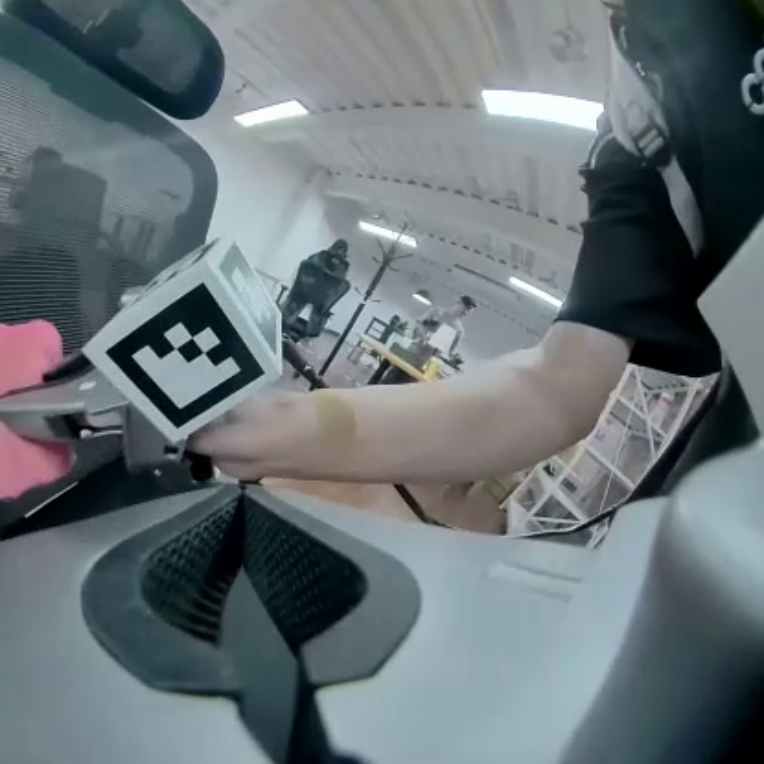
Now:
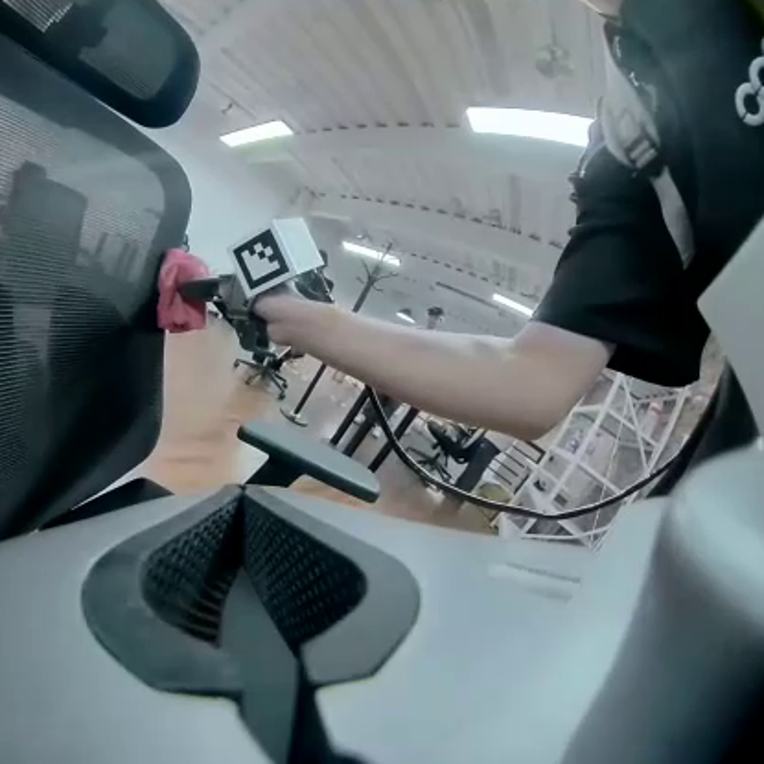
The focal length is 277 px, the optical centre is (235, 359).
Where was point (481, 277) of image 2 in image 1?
[499, 259]
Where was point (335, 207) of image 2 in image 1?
[351, 186]
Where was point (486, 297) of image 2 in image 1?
[504, 280]
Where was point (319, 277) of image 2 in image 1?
[333, 256]
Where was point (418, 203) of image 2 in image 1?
[435, 183]
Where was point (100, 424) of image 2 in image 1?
hidden
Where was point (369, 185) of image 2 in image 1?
[386, 164]
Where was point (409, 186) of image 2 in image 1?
[427, 166]
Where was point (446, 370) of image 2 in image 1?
moved
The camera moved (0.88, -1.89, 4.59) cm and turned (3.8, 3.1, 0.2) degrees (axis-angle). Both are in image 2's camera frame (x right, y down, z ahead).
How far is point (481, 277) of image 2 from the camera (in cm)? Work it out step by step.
Same point in image 1: (499, 259)
Lens distortion: too large to triangulate
Estimated depth: about 340.6 cm
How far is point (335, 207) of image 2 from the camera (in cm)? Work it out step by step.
Same point in image 1: (351, 186)
Lens distortion: too large to triangulate
Estimated depth: about 396.3 cm
